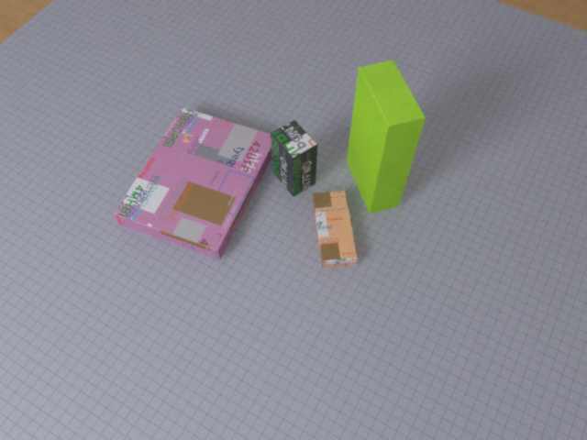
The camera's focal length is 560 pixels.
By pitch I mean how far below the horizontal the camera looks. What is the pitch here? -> approx. 59 deg
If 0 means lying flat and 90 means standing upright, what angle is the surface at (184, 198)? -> approx. 0 deg
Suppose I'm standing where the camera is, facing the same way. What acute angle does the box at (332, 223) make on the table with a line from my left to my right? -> approx. 84 deg
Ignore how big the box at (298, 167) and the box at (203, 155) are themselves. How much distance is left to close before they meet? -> approx. 0.009 metres
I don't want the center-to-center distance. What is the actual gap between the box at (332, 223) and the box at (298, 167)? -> approx. 0.016 metres
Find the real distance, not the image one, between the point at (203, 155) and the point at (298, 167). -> approx. 0.121 metres
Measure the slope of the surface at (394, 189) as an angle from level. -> approx. 90 deg
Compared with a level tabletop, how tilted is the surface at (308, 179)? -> approx. 90 deg
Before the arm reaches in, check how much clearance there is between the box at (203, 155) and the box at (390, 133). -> approx. 0.086 metres
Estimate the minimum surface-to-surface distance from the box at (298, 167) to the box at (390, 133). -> approx. 0.045 metres
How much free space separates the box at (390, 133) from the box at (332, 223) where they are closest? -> approx. 0.019 metres
